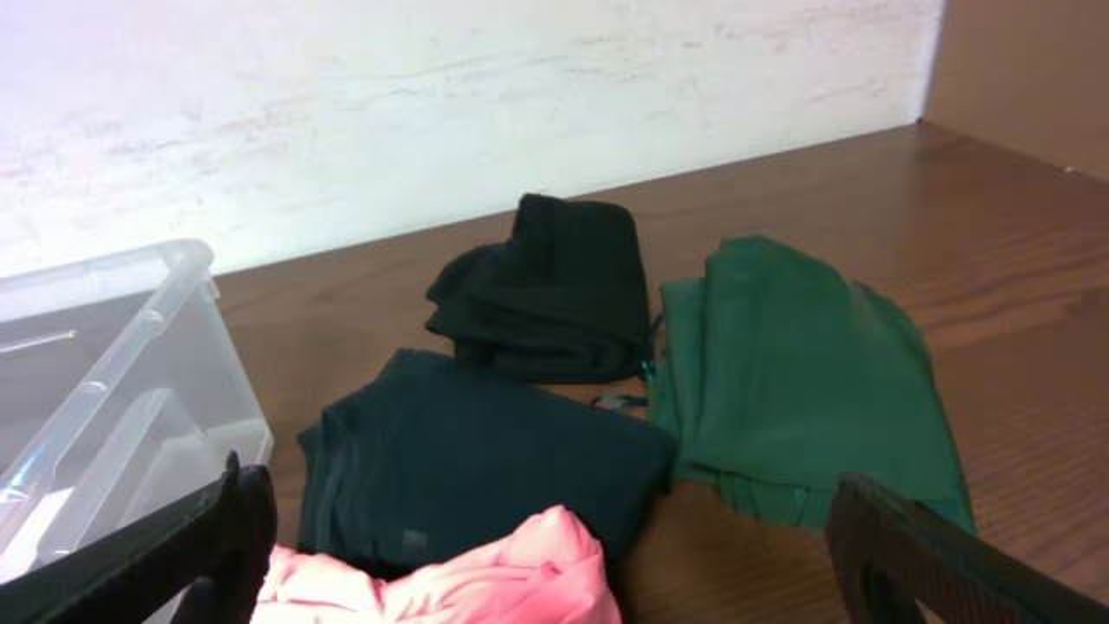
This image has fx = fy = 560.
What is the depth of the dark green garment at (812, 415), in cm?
28.7
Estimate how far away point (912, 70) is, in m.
0.621
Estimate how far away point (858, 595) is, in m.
0.086
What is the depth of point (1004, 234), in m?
0.430
